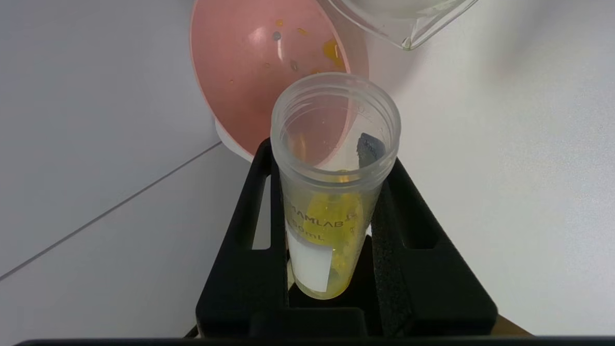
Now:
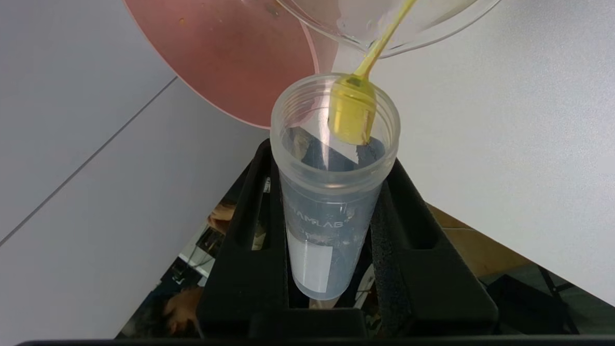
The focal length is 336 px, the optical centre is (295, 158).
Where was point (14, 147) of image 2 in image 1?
[57, 175]
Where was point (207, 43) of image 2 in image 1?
[249, 103]
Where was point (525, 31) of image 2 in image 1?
[524, 86]
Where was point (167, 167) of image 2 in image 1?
[180, 240]
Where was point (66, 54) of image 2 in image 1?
[127, 104]
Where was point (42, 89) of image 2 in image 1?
[99, 128]
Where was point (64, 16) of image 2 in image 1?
[136, 73]
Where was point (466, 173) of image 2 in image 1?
[488, 240]
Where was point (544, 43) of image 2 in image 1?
[542, 96]
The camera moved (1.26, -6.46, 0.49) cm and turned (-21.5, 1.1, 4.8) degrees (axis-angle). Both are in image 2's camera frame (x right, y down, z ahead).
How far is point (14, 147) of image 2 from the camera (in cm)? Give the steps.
Match in image 1: (57, 175)
Lens distortion: small
Corrected for the turn = (57, 175) rotated by (21.5, -1.1, -4.8) degrees = (34, 66)
Disparity in y = 66 - 147 = -81 px
Pixels from centre = 66 - 158 = -92 px
Depth = (focal length * move down - pixels from centre * move ahead) / disparity = (336 * (-6.46) - (-92) * 0.49) / (-81) = (-2170.56 - (-45.08)) / (-81) = -2125.48 / (-81) = 26.2 cm
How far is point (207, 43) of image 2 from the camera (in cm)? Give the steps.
Match in image 1: (249, 103)
Lens distortion: small
Corrected for the turn = (249, 103) rotated by (21.5, -1.1, -4.8) degrees = (224, -37)
Disparity in y = -37 - 43 = -80 px
Pixels from centre = -37 - 158 = -195 px
Depth = (focal length * move down - pixels from centre * move ahead) / disparity = (336 * (-6.46) - (-195) * 0.49) / (-80) = (-2170.56 - (-95.55)) / (-80) = -2075.01 / (-80) = 25.9 cm
